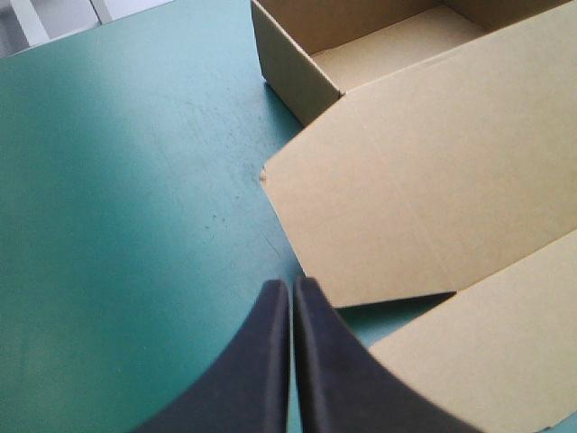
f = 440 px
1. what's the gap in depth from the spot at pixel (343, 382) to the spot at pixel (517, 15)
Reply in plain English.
Depth-wise, the spot at pixel (517, 15) exceeds the spot at pixel (343, 382) by 46 cm.
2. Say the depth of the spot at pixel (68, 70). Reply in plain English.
In camera coordinates, the spot at pixel (68, 70) has a depth of 63 cm.
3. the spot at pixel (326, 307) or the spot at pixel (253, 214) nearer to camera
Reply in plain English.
Of the spot at pixel (253, 214) and the spot at pixel (326, 307), the one nearer the lens is the spot at pixel (326, 307).
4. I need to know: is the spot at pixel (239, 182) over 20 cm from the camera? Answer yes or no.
yes
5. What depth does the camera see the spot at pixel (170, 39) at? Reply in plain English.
Judging by eye, the spot at pixel (170, 39) is 66 cm from the camera.
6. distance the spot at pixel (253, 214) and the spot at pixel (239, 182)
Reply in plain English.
Taking depth into account, the spot at pixel (253, 214) and the spot at pixel (239, 182) are 5 cm apart.
